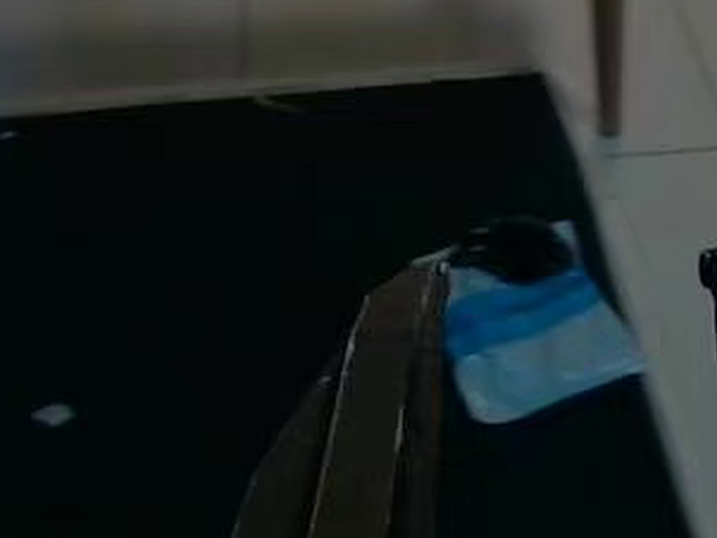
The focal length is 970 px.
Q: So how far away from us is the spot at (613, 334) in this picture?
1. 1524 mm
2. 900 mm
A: 2
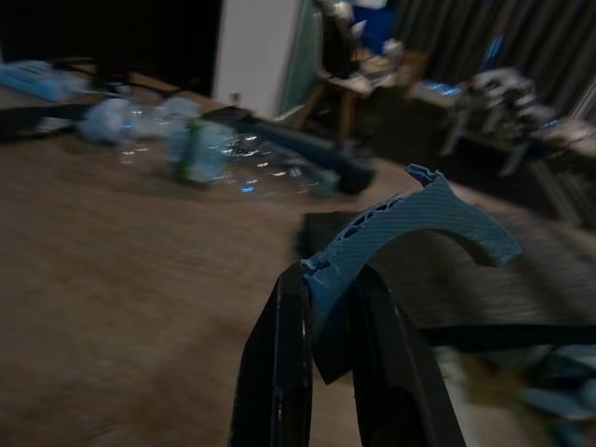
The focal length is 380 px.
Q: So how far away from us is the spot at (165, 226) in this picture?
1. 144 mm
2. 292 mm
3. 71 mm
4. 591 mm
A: 2
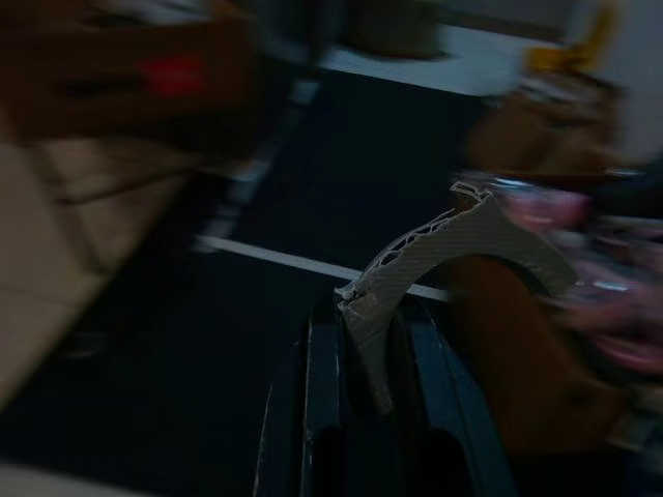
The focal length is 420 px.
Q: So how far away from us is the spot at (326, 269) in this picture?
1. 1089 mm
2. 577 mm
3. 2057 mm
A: 1
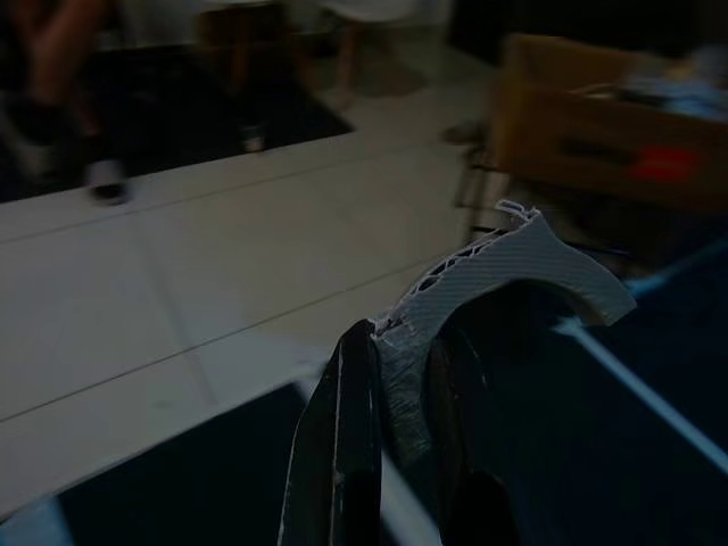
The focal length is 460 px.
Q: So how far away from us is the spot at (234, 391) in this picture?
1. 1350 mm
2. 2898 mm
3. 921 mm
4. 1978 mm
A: 3
